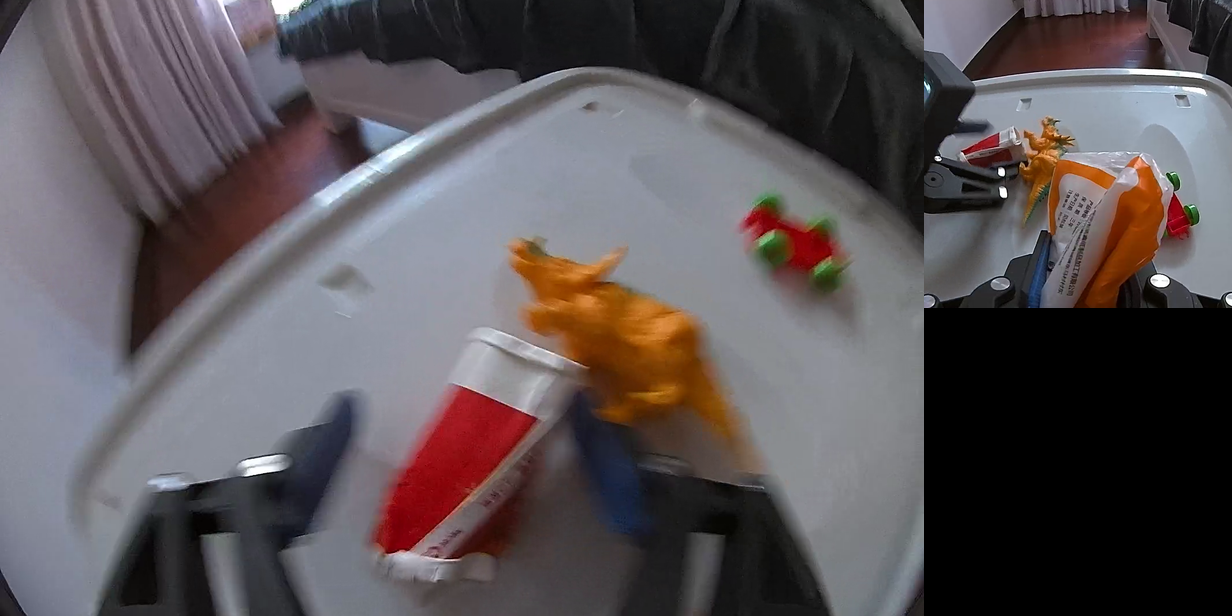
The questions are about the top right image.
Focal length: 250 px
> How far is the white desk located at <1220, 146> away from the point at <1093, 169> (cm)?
about 24 centimetres
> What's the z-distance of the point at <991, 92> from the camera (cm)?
about 39 centimetres
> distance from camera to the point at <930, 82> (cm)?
about 13 centimetres
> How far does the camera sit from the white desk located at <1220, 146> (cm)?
about 27 centimetres
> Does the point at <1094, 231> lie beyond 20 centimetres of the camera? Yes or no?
no
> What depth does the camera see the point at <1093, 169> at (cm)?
about 9 centimetres
